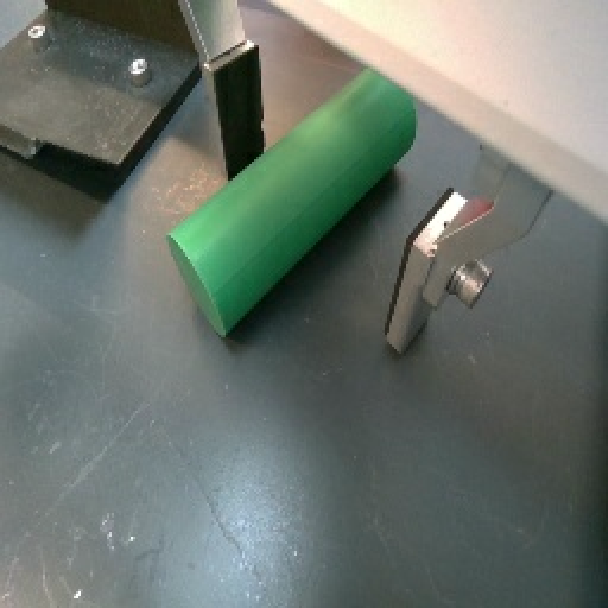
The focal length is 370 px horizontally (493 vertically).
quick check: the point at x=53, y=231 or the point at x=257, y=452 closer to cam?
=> point at x=257, y=452
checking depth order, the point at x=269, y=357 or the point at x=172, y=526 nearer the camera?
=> point at x=172, y=526
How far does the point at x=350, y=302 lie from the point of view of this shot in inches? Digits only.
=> 5.5
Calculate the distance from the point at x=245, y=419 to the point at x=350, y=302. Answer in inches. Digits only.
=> 2.0
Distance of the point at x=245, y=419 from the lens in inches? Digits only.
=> 4.9
